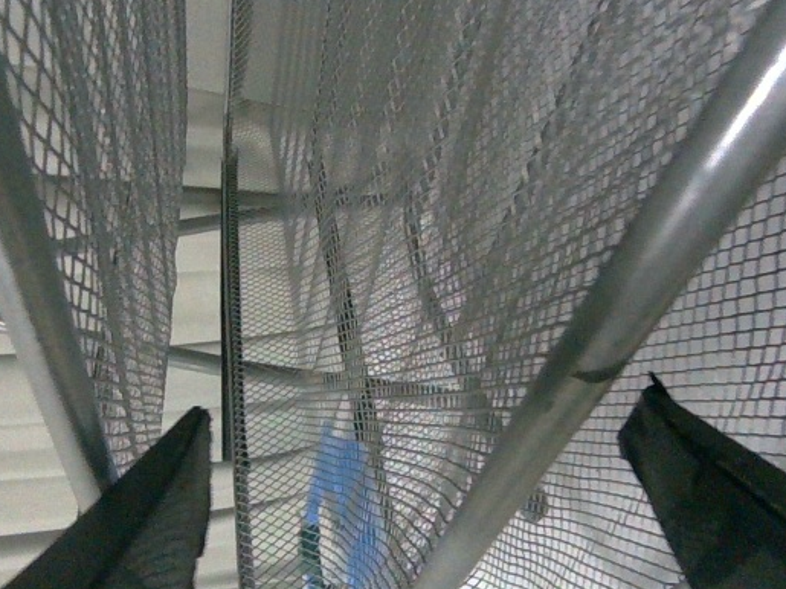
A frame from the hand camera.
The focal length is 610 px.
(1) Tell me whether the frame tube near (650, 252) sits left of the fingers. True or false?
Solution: false
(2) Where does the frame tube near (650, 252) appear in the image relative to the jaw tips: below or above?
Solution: above
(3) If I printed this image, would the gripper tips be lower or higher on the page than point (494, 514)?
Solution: higher
